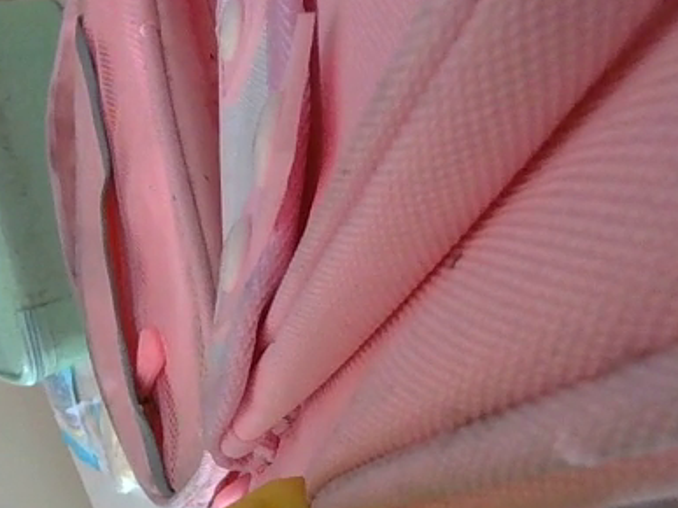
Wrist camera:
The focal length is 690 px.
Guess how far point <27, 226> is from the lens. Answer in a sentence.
It's about 430mm away.

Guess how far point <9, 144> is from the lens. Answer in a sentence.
It's about 429mm away.

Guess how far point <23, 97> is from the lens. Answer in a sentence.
It's about 436mm away.

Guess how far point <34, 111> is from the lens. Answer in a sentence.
It's about 439mm away.

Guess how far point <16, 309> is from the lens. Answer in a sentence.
It's about 428mm away.

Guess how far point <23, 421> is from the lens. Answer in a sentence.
It's about 814mm away.

